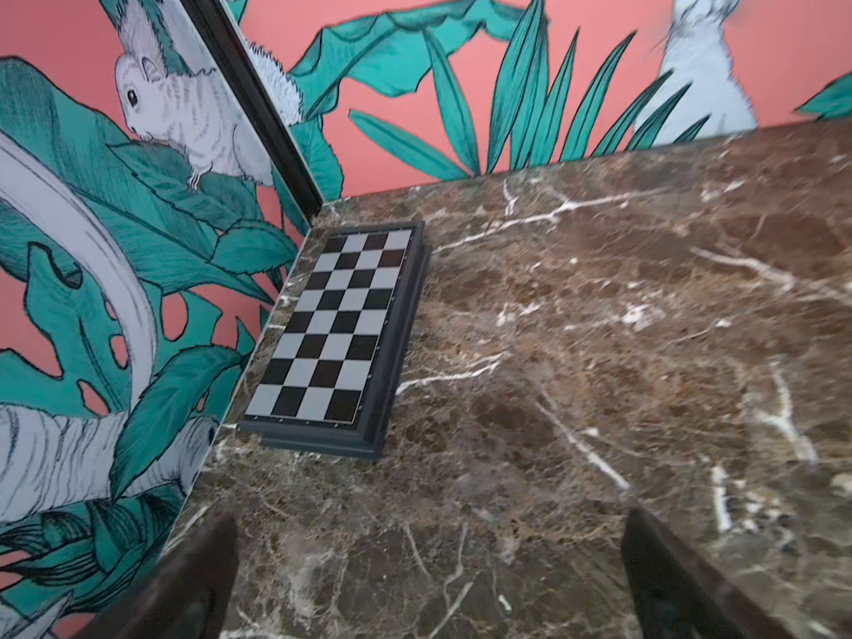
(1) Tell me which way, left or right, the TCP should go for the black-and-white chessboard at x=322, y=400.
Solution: left
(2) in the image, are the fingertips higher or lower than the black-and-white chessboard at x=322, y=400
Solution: lower
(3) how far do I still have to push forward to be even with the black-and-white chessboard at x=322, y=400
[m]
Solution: 0.210
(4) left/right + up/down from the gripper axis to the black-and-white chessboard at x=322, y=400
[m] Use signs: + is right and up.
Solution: [-0.086, -0.132]
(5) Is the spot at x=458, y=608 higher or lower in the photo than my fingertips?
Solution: lower
